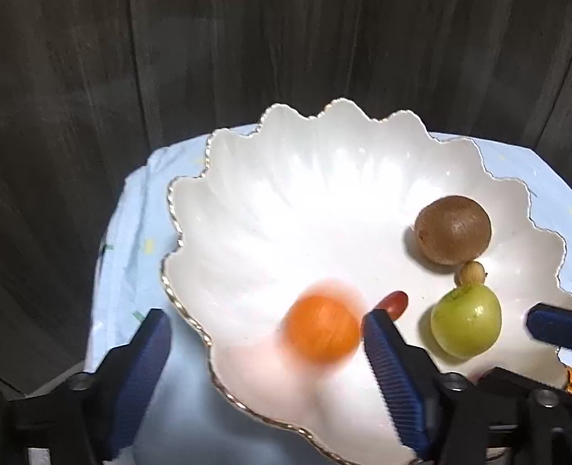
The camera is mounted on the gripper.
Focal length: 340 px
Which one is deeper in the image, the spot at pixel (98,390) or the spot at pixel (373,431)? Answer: the spot at pixel (373,431)
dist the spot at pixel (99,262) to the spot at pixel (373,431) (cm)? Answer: 22.4 centimetres
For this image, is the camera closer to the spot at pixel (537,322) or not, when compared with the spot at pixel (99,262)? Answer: yes
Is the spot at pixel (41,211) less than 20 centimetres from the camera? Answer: no
